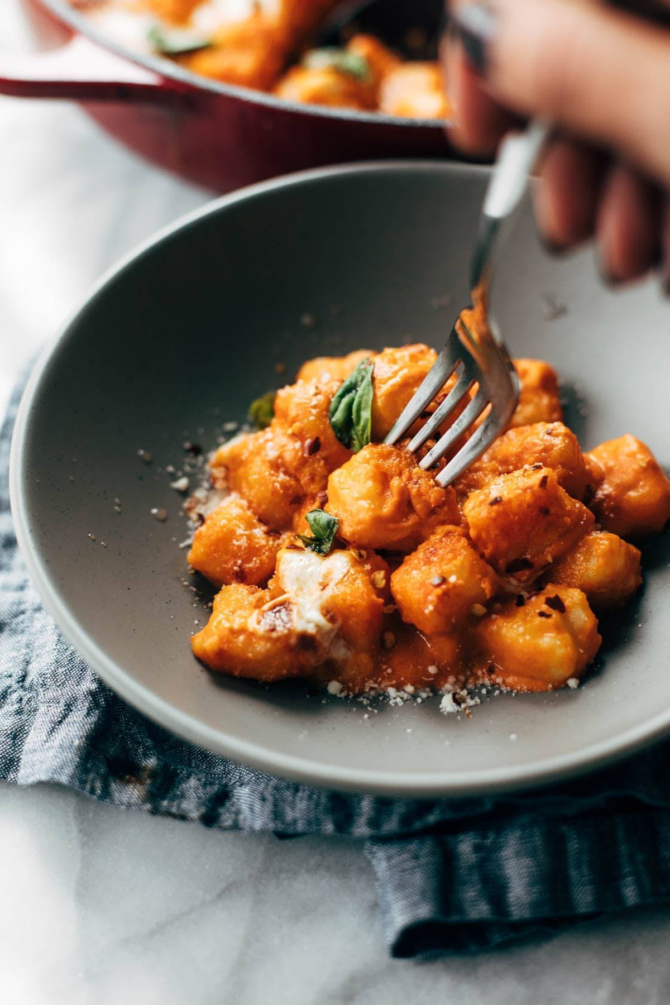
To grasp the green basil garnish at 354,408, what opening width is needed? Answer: Close to 1.2 centimetres.
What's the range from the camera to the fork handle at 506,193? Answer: Roughly 34.2 centimetres from the viewpoint.
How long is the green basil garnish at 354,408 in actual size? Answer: My estimate is 2.7 centimetres.
